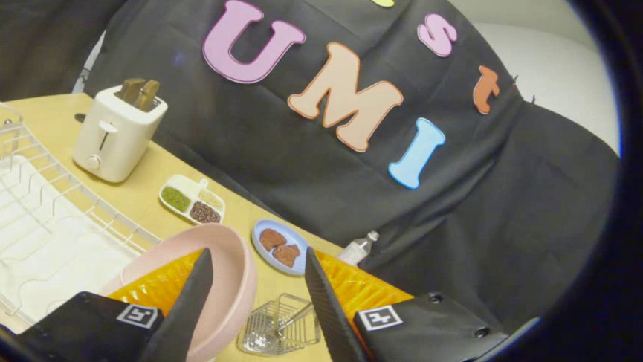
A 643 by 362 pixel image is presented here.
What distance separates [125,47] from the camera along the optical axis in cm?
52.8

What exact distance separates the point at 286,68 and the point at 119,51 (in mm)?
646

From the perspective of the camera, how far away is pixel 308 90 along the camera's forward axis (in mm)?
758

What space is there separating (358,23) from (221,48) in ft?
1.683

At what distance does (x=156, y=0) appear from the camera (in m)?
0.485

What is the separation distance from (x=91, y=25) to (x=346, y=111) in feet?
3.362

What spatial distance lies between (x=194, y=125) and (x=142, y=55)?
372 mm

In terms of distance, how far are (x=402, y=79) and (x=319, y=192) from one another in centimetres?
58.7

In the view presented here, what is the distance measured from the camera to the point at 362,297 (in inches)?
3.80

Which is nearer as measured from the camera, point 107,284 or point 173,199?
point 107,284

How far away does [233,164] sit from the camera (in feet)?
2.582

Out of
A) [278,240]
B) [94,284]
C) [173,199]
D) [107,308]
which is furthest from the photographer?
[278,240]

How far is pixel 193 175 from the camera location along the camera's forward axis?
643 millimetres

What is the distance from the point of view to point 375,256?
1045mm

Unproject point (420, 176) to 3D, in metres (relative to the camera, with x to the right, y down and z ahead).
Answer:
(0.421, -0.012, 0.973)

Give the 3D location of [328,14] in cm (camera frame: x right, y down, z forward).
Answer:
(6.7, -67.2, 68.1)

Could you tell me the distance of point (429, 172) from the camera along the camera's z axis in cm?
97.7

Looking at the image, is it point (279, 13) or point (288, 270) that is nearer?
point (288, 270)

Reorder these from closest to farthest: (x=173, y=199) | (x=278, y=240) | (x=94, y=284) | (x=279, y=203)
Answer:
1. (x=94, y=284)
2. (x=173, y=199)
3. (x=278, y=240)
4. (x=279, y=203)

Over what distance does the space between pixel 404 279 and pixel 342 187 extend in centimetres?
62.8

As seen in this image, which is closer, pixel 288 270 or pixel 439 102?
pixel 288 270

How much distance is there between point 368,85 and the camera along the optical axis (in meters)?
0.802

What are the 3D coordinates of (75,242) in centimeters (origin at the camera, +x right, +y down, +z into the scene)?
(-34.1, 12.1, 20.4)
